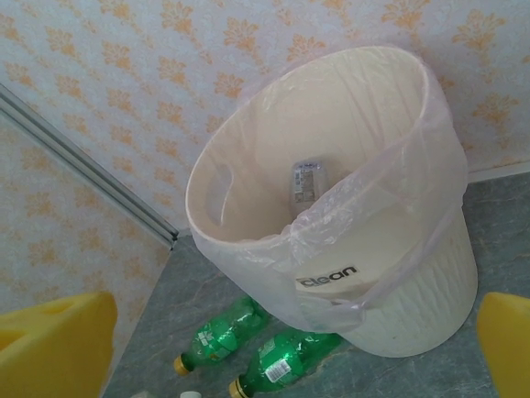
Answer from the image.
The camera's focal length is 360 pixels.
<question>Pulling the bin at (373, 267) to centre it in the picture: is the trailing edge its right or left side? Format: JSON</question>
<answer>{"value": "right"}</answer>
<question>Does the right half of the photo contain more or less of the bin at (373, 267) than the left half? Format: JSON</question>
<answer>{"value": "more"}</answer>
